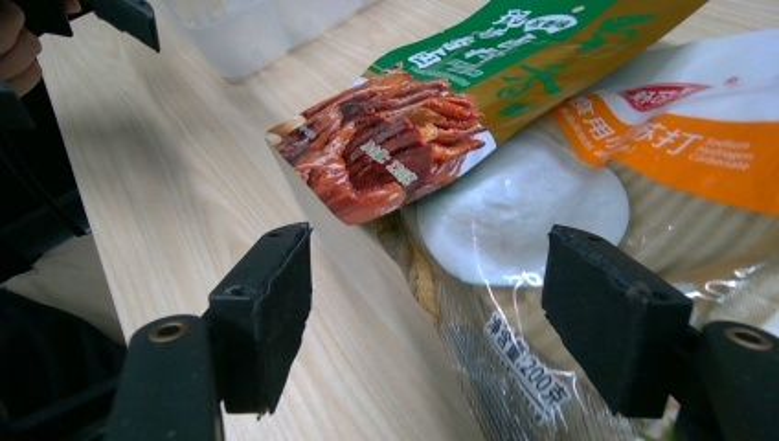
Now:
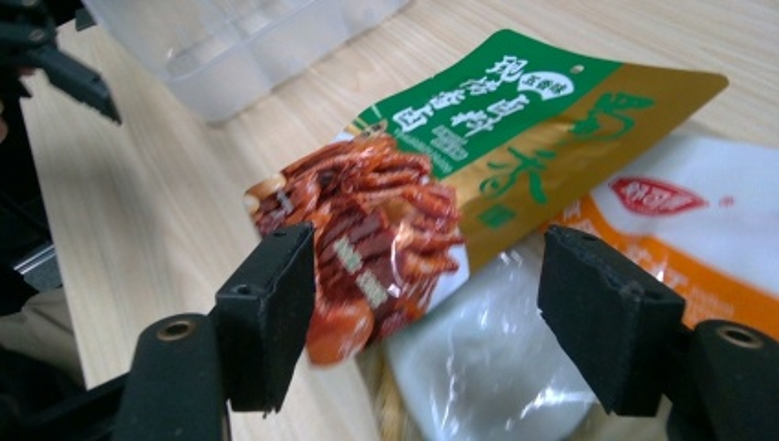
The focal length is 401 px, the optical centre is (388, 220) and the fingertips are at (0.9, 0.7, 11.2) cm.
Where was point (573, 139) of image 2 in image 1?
[581, 53]
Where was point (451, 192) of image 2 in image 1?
[470, 100]
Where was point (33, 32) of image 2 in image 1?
out of view
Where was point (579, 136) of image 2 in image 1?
[587, 50]
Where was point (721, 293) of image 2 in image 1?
[735, 136]
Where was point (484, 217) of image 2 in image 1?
[503, 112]
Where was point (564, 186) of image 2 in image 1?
[576, 81]
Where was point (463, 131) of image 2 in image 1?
[477, 60]
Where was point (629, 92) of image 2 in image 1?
[629, 14]
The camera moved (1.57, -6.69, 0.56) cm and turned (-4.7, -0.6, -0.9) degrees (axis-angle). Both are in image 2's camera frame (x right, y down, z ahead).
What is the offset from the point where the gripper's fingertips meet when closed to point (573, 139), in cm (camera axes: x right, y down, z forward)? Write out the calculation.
Same point in image 1: (581, 53)
Lens distortion: small
Corrected for the turn = (581, 53) rotated by (4.7, 0.6, 0.9) degrees = (597, 15)
Disparity in y = 15 - 139 = -124 px
Pixels from centre = 15 - 220 = -205 px
Depth = (focal length * move down - pixels from centre * move ahead) / disparity = (401 * (-6.69) - (-205) * 0.56) / (-124) = (-2682.69 - (-114.8)) / (-124) = -2567.89 / (-124) = 20.7 cm
Right of the camera = (x - centre x) * depth / focal length = (573 - 388) * 20.7 / 401 = 9.5 cm
Down from the camera = (y - centre y) * depth / focal length = (139 - 220) * 20.7 / 401 = -4.2 cm
From the fingertips = (right, down, depth) - fingertips = (9.5, -4.2, 20.7) - (0.9, 0.7, 11.2) = (8.6, -4.9, 9.5) cm
If I closed now, would that point be between the fingertips? no
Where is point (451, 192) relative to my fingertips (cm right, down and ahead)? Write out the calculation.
Same point in image 1: (470, 100)
Lens distortion: small
Corrected for the turn = (470, 100) rotated by (4.7, 0.6, 0.9) degrees = (479, 64)
Disparity in y = 64 - 192 = -128 px
Pixels from centre = 64 - 220 = -156 px
Depth = (focal length * move down - pixels from centre * move ahead) / disparity = (401 * (-6.69) - (-156) * 0.56) / (-128) = (-2682.69 - (-87.36)) / (-128) = -2595.33 / (-128) = 20.3 cm
Right of the camera = (x - centre x) * depth / focal length = (451 - 388) * 20.3 / 401 = 3.2 cm
Down from the camera = (y - centre y) * depth / focal length = (192 - 220) * 20.3 / 401 = -1.4 cm
From the fingertips = (right, down, depth) - fingertips = (3.2, -1.4, 20.3) - (0.9, 0.7, 11.2) = (2.3, -2.1, 9.1) cm
If I closed now, would that point be between the fingertips? no
